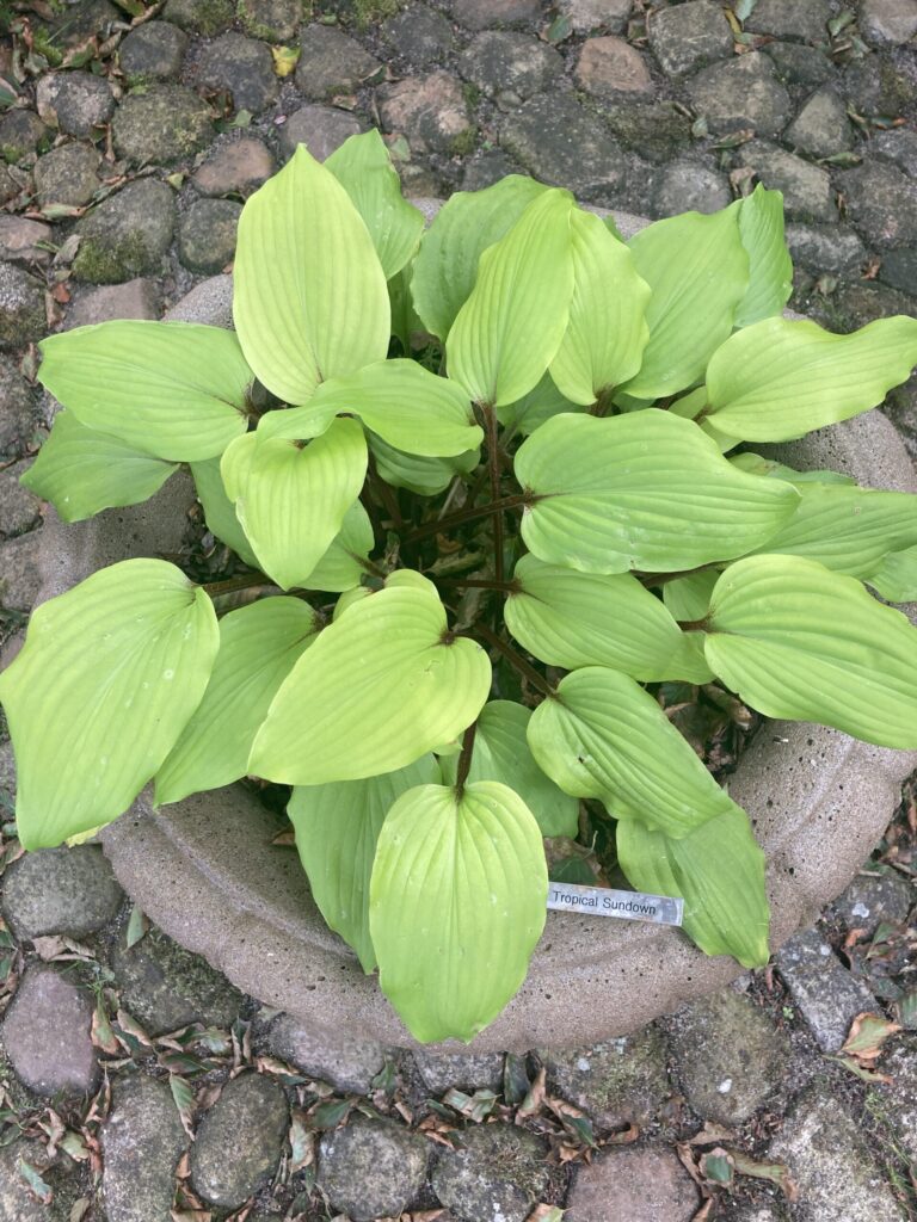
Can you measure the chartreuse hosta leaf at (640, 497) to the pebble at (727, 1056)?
It's about 46.9cm.
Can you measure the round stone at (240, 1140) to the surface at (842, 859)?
It's about 48.2cm.
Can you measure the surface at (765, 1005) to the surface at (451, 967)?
It's about 36.3cm.
